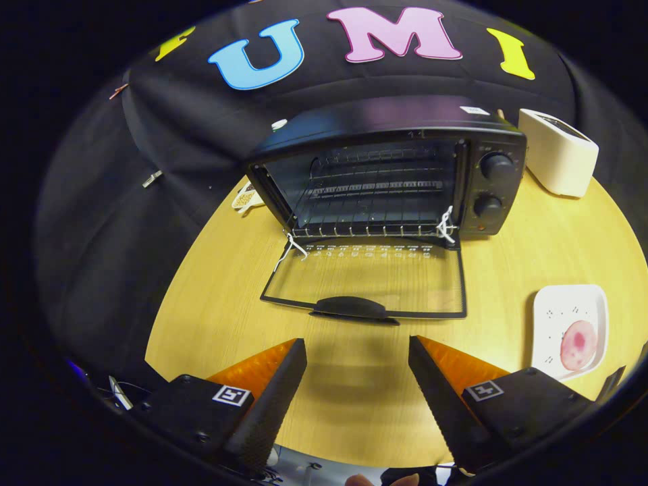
- the handle at 352,308 distance to camera: 24.0 centimeters
- sensor-to-spot at 535,210 distance: 25.4 centimeters
- distance the handle at 352,308 to the spot at 393,302: 6.0 centimeters
- the spot at 188,274 z-depth: 49.5 centimeters
- farther of the spot at 393,302 and the spot at 266,315: the spot at 266,315
- the spot at 529,154 observed depth: 28.2 centimeters
